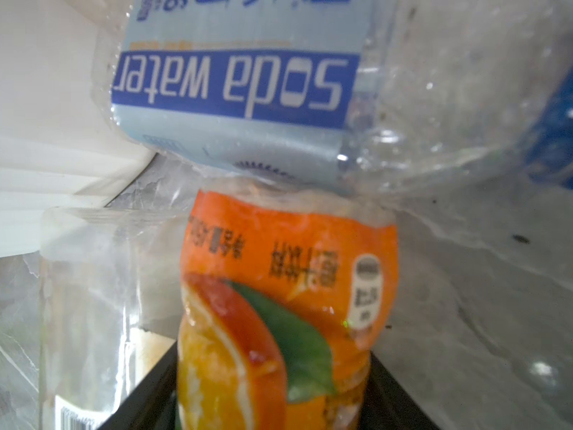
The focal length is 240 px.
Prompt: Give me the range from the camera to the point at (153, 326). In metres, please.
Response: Roughly 0.144 metres from the viewpoint.

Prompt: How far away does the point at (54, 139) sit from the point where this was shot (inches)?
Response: Its depth is about 3.4 inches.

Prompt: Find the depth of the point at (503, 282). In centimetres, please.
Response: Roughly 9.0 centimetres from the viewpoint.

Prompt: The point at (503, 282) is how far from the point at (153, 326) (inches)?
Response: About 6.8 inches, straight-line.

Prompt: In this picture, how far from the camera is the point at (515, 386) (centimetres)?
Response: It's 8.9 centimetres away.

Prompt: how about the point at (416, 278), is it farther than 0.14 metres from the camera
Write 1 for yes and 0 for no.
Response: 0

